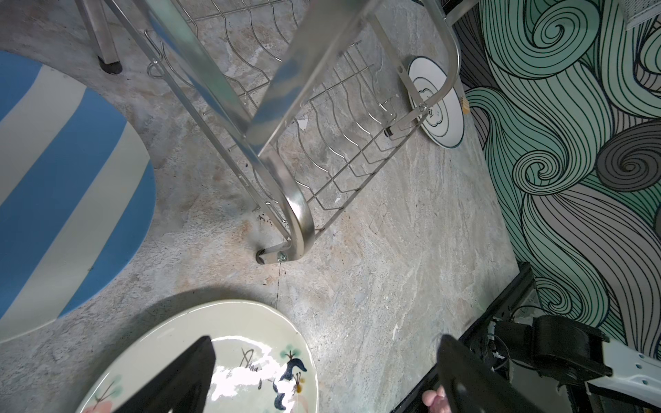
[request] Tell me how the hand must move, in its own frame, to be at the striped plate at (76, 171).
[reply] 20.4 cm left / 3.0 cm up / 12.7 cm forward.
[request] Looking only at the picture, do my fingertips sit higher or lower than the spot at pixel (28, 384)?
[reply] Higher.
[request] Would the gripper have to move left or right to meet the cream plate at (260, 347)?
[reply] Left.
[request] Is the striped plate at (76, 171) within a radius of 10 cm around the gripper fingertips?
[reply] No.
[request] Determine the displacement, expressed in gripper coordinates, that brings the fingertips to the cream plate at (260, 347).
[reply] 6.5 cm left / 13.5 cm down / 9.4 cm forward.
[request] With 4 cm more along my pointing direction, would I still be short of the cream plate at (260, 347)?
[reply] Yes.
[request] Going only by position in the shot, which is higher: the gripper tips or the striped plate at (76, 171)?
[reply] The striped plate at (76, 171).
